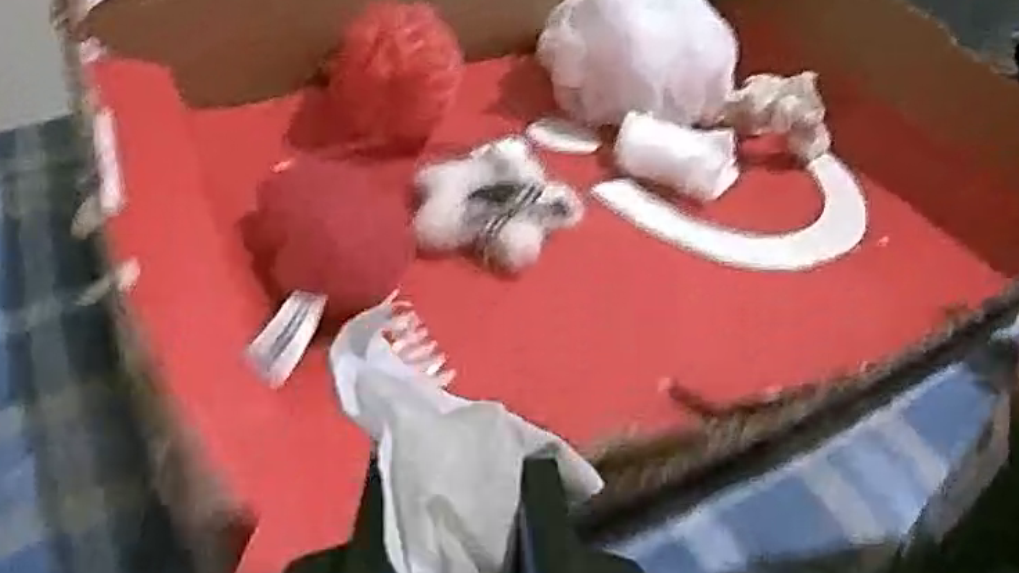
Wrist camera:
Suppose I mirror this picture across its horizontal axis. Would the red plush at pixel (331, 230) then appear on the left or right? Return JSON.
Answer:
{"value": "left"}
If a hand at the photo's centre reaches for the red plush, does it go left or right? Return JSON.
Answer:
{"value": "left"}
